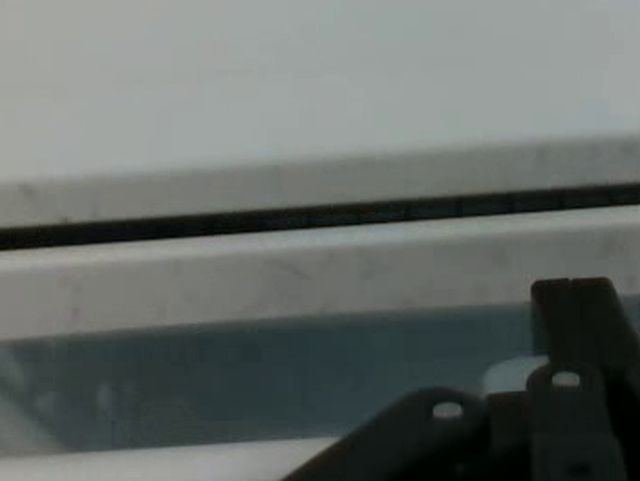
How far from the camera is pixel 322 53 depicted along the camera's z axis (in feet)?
0.632

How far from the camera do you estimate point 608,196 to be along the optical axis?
0.591ft

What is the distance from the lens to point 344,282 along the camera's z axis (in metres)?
0.189

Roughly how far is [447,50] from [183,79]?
1.82 inches

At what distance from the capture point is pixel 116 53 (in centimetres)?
20.2

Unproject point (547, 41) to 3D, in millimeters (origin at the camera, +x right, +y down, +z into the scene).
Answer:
(38, -34, 184)

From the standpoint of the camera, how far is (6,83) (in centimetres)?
20.3

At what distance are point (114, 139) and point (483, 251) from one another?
0.065 meters

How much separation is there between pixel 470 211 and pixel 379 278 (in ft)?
0.064

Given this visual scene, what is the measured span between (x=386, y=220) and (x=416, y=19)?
0.120 ft

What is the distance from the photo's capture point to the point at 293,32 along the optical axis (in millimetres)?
197

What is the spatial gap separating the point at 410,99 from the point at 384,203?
1.8cm

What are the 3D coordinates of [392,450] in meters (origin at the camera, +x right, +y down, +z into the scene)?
(0.009, 0.025, 0.130)

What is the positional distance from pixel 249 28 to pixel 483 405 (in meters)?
0.091

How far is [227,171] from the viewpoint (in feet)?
0.597

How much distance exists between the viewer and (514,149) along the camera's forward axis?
174mm

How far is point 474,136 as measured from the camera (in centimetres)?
17.5

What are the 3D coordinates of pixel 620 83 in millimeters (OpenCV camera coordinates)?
(49, -26, 176)
